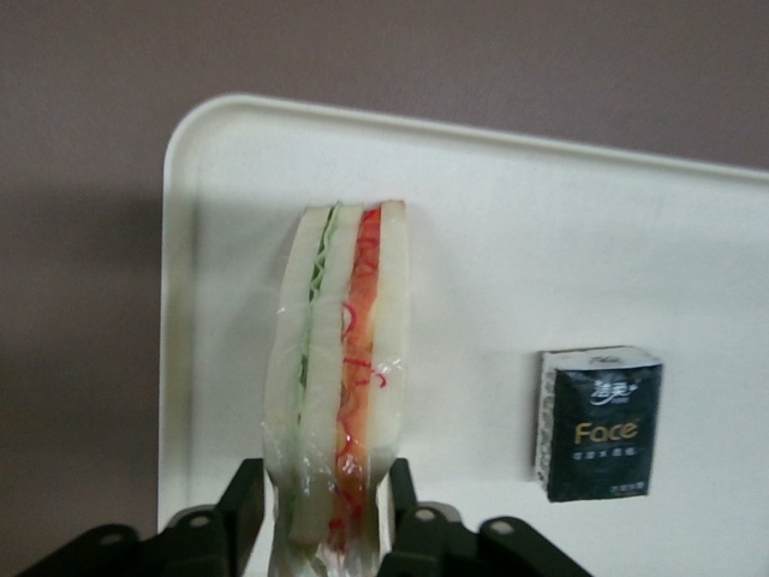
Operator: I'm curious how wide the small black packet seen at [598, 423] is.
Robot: roughly 5.5 centimetres
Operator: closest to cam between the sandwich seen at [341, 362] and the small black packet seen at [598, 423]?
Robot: The sandwich is closest.
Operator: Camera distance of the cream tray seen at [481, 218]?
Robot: The camera is 22.4 centimetres from the cream tray seen at [481, 218].
